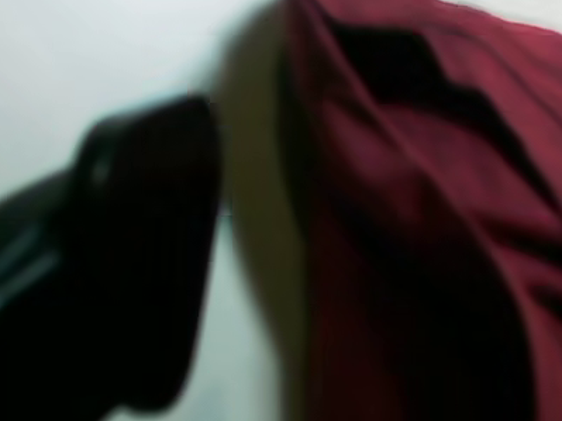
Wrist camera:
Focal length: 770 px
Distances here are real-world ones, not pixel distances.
The estimated distance from the point at column 376, row 135 to the point at column 245, row 344 is 6 cm.
The point at column 2, row 2 has a depth from the camera of 17 cm.
Taking depth into account, the point at column 382, row 42 and the point at column 2, row 2 are 8 cm apart.
The distance between the lens and the point at column 245, row 344 is 19 cm.
The actual distance between the point at column 321, row 152 and the point at column 223, row 306 is close to 4 cm.
The picture puts the point at column 223, row 306 at a depth of 18 cm.
